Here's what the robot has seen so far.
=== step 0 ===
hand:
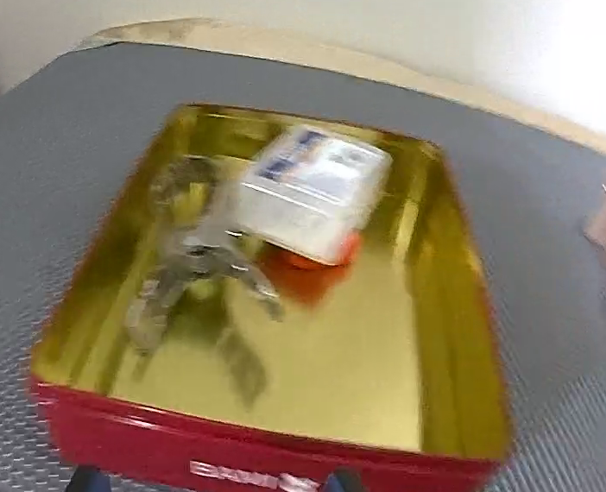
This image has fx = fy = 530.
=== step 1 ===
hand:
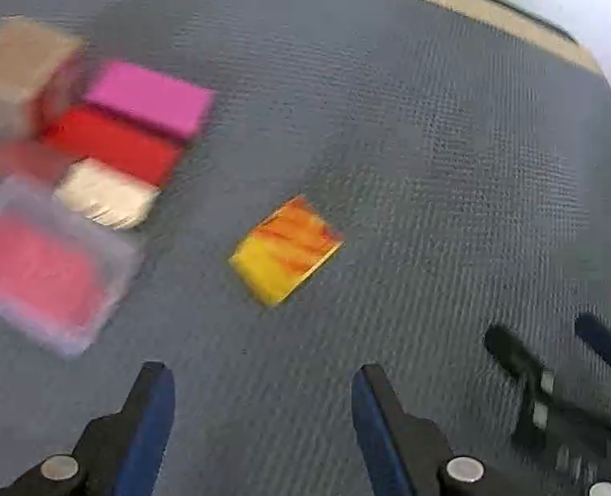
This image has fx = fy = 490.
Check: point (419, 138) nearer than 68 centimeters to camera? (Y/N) Y
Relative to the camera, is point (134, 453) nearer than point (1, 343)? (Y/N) Y
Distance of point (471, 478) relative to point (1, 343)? Approx. 17.4 centimeters
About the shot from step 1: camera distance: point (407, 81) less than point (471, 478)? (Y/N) N
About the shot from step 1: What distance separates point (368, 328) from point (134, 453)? Approx. 14.7 centimeters
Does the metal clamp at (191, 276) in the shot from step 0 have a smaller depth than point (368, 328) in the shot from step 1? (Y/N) N
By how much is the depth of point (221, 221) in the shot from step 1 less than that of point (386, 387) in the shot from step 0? 4.4 centimeters
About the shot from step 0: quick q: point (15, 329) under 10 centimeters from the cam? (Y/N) N
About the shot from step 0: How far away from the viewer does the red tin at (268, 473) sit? Approx. 18.2 centimeters
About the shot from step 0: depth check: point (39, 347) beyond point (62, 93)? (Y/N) N
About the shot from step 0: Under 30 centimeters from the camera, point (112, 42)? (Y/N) N
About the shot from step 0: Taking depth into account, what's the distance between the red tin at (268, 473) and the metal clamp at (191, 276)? Approx. 11.8 centimeters
